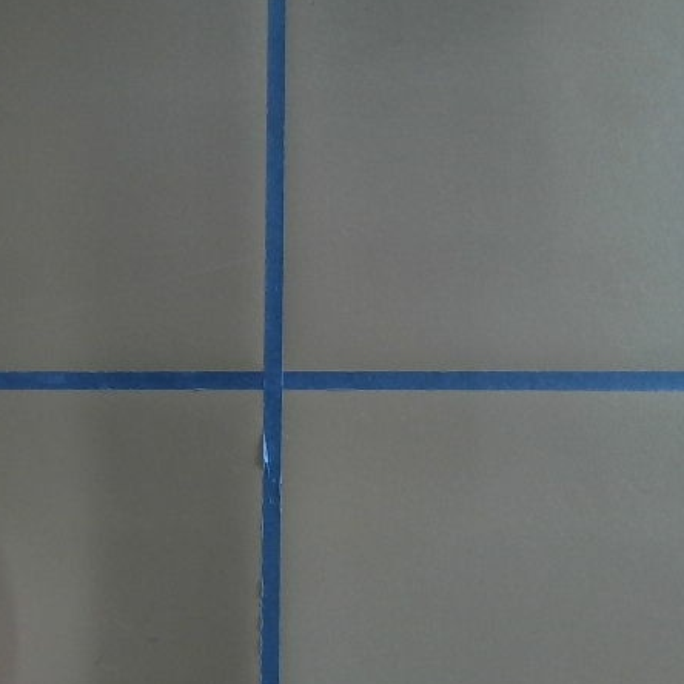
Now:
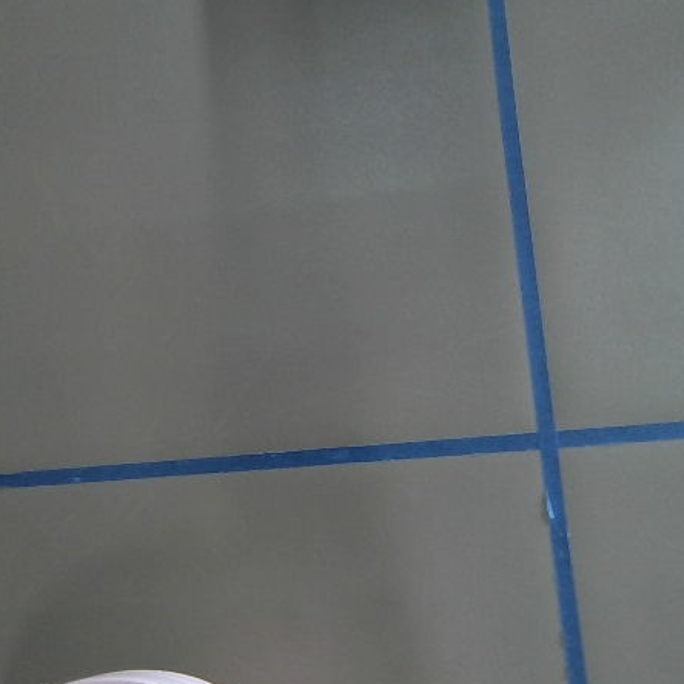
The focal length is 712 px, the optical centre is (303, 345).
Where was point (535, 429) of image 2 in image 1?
[262, 367]
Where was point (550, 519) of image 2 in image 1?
[264, 464]
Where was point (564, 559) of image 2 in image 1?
[274, 507]
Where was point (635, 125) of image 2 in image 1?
[405, 52]
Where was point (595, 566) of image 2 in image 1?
[304, 515]
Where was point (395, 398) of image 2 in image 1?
[120, 323]
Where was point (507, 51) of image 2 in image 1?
out of view
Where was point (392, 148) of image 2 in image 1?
[148, 49]
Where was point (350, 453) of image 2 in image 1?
[66, 378]
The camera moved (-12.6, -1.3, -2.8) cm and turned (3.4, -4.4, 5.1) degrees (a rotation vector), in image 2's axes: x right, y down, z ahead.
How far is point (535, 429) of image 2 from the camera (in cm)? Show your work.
In image 1: (262, 367)
Lens distortion: small
Without the rotation = (262, 367) rotated by (-3.4, 4.4, -5.1) degrees = (321, 410)
Shift in x = 321 - 535 = -214 px
Pixels from centre = 321 - 303 = 18 px
Depth = (focal length × move right - pixels from centre × move ahead) / shift = (712 × (-12.6) - 18 × (-2.8)) / (-214) = (-8971.2 - (-50.4)) / (-214) = -8920.8 / (-214) = 41.7 cm
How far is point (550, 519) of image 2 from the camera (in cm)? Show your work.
In image 1: (264, 464)
Lens distortion: small
Without the rotation = (264, 464) rotated by (-3.4, 4.4, -5.1) degrees = (331, 508)
Shift in x = 331 - 550 = -219 px
Pixels from centre = 331 - 303 = 28 px
Depth = (focal length × move right - pixels from centre × move ahead) / shift = (712 × (-12.6) - 28 × (-2.8)) / (-219) = (-8971.2 - (-78.4)) / (-219) = -8892.8 / (-219) = 40.6 cm
